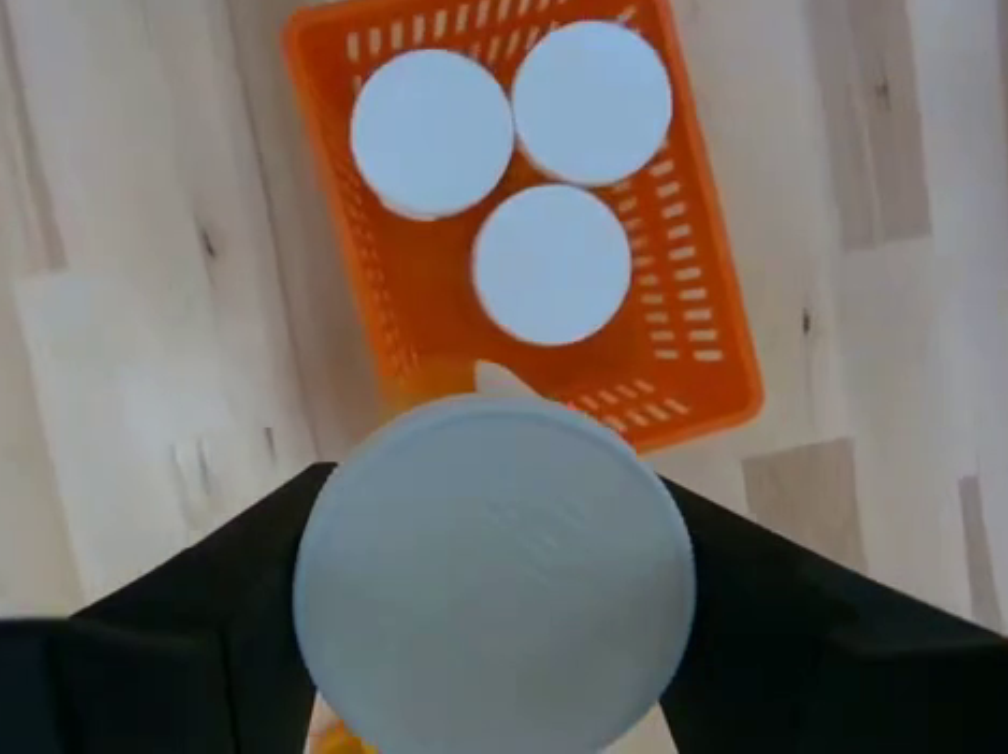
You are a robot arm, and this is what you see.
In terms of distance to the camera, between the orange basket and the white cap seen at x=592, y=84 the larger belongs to the orange basket.
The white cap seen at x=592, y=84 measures 4 centimetres across.
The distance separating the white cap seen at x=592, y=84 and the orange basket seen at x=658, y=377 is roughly 11 centimetres.
